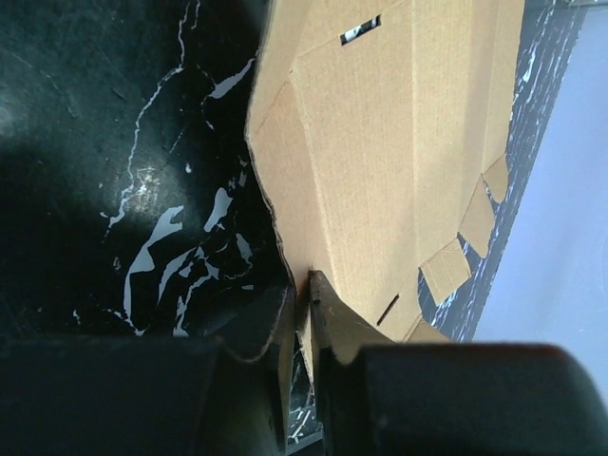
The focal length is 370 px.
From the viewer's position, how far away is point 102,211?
0.292 ft

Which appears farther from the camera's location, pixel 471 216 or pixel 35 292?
pixel 471 216

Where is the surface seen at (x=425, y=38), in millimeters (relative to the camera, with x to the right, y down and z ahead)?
(60, -97, 185)

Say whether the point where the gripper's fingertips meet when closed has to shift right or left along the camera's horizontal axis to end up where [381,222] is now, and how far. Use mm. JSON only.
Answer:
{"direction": "right", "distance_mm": 44}

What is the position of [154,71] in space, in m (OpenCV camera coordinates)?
(-0.037, -0.039, 0.089)

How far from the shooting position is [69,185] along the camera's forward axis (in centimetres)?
8.2

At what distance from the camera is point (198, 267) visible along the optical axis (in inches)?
4.61

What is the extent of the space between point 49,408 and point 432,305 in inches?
13.66

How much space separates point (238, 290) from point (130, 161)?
6.1cm

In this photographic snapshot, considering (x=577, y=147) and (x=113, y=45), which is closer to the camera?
(x=113, y=45)

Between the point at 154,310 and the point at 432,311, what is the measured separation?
0.981ft

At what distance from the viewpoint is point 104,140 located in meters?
0.085

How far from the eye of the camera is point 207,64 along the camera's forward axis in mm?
100

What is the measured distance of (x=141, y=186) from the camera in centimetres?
9.5

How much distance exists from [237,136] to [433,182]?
17.1cm

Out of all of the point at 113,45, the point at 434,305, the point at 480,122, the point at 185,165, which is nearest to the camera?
the point at 113,45

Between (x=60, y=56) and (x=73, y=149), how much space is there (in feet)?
0.061

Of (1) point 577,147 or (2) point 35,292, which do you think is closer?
(2) point 35,292

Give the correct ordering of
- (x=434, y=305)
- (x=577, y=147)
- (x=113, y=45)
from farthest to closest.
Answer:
(x=577, y=147), (x=434, y=305), (x=113, y=45)

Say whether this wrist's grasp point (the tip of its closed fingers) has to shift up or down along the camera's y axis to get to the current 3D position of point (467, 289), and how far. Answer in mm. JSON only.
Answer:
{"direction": "down", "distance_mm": 54}

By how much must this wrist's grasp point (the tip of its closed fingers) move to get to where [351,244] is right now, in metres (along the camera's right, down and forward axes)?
(0.025, -0.013, 0.038)

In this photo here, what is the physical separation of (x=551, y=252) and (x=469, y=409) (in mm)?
712

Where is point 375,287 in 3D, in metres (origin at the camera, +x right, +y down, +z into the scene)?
(0.043, 0.034, 0.226)

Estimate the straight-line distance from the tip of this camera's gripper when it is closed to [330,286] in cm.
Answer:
3.0

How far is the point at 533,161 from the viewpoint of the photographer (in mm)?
597

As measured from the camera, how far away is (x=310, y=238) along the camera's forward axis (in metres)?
0.154

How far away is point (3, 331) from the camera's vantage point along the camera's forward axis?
79 millimetres
